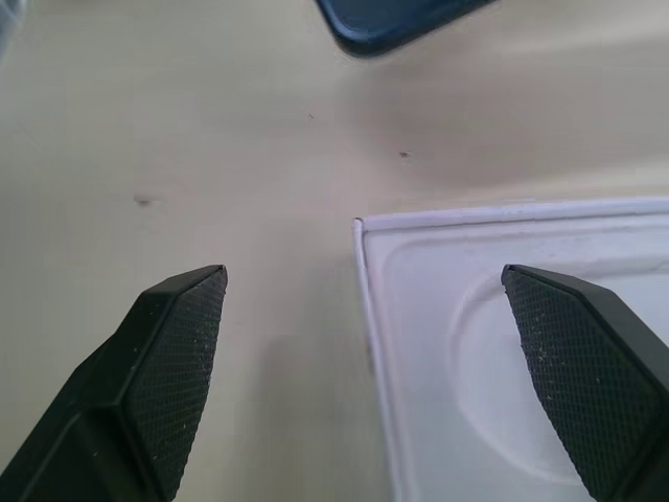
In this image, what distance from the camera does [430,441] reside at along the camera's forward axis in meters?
0.100

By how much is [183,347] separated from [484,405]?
0.076 m

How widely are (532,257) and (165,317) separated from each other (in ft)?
0.343

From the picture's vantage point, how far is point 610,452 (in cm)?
6.4

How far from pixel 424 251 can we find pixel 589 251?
5.1 cm

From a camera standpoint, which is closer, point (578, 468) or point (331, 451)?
point (578, 468)

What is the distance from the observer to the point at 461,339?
112 mm

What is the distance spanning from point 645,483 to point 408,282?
0.068 m

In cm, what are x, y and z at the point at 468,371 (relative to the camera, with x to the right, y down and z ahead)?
(3.7, 3.2, 10.8)

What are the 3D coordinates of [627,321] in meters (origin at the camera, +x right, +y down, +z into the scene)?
(0.049, 0.012, 0.067)

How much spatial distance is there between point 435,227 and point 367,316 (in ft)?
0.116

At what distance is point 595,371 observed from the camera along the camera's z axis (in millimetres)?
67

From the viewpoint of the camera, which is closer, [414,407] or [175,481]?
[175,481]

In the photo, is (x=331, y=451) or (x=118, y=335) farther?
(x=331, y=451)

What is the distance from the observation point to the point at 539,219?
0.126 metres

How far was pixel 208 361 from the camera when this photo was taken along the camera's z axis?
8.7 cm

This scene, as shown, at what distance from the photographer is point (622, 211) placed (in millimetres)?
128

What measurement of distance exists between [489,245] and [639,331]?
0.061 m

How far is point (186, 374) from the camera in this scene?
0.243 feet

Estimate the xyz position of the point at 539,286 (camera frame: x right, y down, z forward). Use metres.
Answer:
(0.044, 0.007, 0.086)

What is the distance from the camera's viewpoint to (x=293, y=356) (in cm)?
11.5
